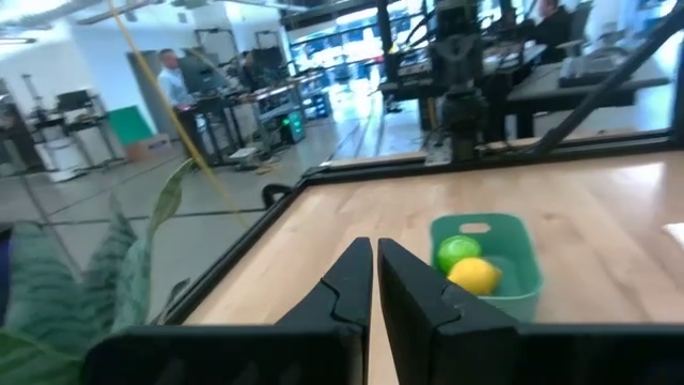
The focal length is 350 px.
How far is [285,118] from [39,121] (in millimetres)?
3298

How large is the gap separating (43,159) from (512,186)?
19.761 ft

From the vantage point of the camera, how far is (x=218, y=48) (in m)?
4.418

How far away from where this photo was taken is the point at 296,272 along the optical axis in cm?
48.9

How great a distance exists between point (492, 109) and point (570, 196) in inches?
21.94

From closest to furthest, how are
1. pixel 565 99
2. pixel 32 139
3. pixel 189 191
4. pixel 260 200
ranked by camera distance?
1. pixel 565 99
2. pixel 260 200
3. pixel 189 191
4. pixel 32 139

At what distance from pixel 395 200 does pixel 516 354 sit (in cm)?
61.7

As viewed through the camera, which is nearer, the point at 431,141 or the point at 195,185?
the point at 431,141

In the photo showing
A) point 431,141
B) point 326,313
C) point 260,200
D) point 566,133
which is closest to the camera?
point 326,313

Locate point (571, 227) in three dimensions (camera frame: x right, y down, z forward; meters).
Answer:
(0.301, 0.042, 0.456)

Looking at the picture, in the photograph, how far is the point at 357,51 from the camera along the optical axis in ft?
15.463

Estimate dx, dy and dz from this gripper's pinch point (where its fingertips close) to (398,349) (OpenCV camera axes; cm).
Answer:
(0.3, 1.7, -2.7)

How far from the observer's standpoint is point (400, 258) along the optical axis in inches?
3.48

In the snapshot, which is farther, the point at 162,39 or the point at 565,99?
the point at 162,39

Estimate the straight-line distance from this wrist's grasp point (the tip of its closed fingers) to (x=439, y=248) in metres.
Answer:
0.319

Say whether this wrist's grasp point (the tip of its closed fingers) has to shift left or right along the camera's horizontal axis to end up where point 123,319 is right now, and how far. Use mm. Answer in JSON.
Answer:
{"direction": "left", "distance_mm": 115}

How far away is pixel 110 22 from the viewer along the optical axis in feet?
16.304

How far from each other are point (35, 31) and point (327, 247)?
6.046 meters

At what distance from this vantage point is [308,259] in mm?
517

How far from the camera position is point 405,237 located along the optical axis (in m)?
0.519

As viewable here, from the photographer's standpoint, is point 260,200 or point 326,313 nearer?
point 326,313

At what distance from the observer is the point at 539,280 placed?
0.298m

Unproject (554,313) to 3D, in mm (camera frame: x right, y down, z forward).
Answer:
(201, 113, 329)

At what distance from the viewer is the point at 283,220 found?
667 millimetres

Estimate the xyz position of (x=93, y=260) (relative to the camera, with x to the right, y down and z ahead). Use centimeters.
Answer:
(-16.0, 4.1, 21.9)

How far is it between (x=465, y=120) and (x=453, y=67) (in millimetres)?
232

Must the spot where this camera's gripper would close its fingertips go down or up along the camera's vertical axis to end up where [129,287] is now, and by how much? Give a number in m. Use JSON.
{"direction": "down", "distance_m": 0.025}
